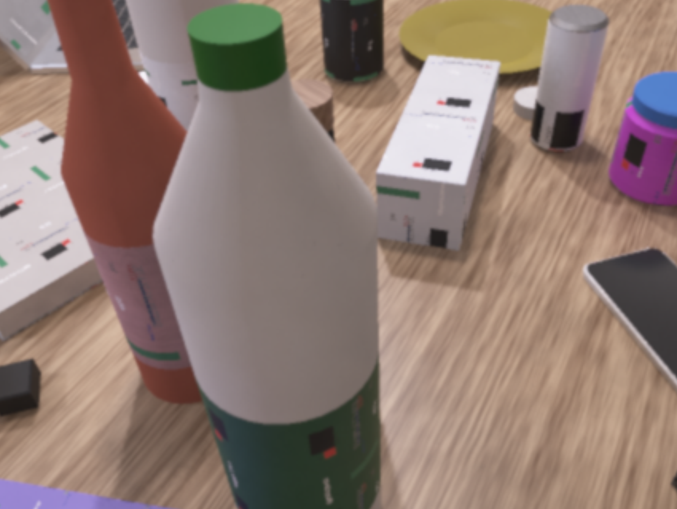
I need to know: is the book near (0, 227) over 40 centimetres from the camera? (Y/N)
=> Y
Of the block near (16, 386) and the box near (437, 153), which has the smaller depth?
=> the block
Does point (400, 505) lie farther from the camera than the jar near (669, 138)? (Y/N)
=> N
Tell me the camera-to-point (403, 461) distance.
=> approximately 44.3 centimetres
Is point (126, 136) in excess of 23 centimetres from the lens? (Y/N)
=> Y
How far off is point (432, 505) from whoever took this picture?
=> approximately 42.0 centimetres
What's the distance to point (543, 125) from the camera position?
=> approximately 67.7 centimetres
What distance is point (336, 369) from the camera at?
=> approximately 27.5 centimetres
